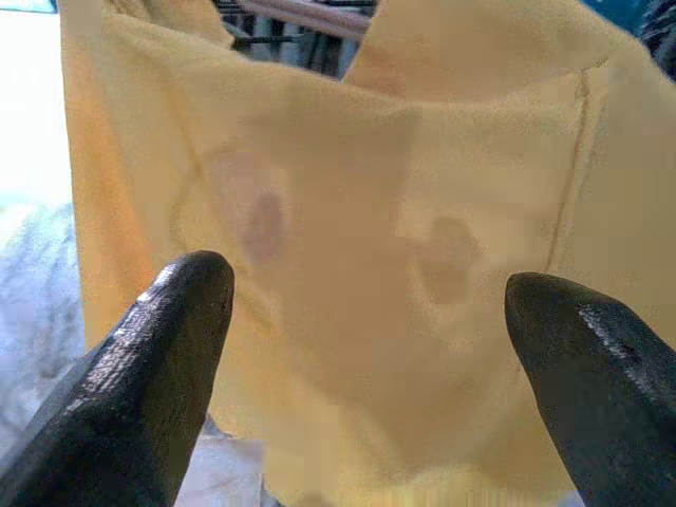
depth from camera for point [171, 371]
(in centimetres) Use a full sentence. In this image, the depth of point [171, 371] is roughly 6.9 cm.
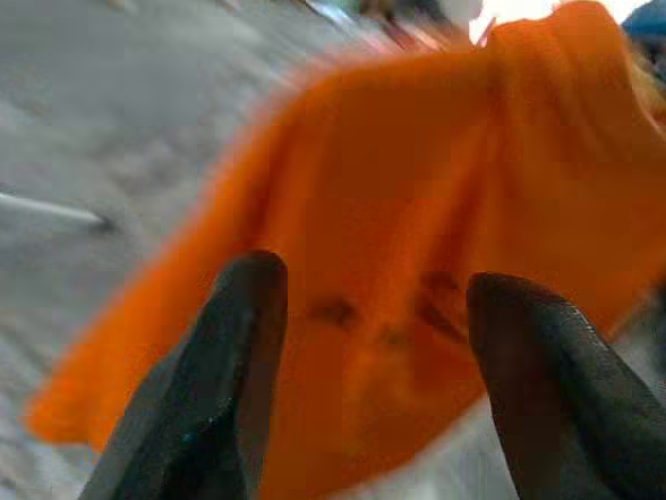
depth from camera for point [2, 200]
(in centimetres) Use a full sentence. In this image, the depth of point [2, 200] is roughly 77.8 cm.
